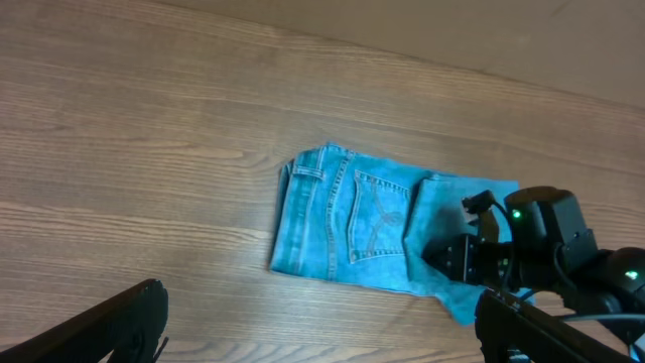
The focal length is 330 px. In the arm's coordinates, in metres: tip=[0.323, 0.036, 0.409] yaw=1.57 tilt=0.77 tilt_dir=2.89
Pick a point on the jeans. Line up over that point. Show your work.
Jeans: pixel (347, 222)
Going straight down, the gripper lands at: (254, 280)
Offset right in the image ≈ 0.138 m
Offset up in the image ≈ 0.091 m
Image right, in the arm's axes = (cos(yaw), sin(yaw)) = (cos(1.57), sin(1.57)) = (0.001, 1.000)
Image up, in the arm's axes = (-sin(yaw), cos(yaw)) = (-1.000, 0.001)
Move = offset right × image right + offset up × image up = 0.138 × (0.001, 1.000) + 0.091 × (-1.000, 0.001) = (-0.091, 0.138) m
Target = tip + move = (0.323, 0.036) + (-0.091, 0.138) = (0.232, 0.174) m
Length of the move = √((-0.091)² + 0.138²) = 0.165 m
Lined up before the move (within 0.02 m)? 0.165 ≥ 0.02, so no
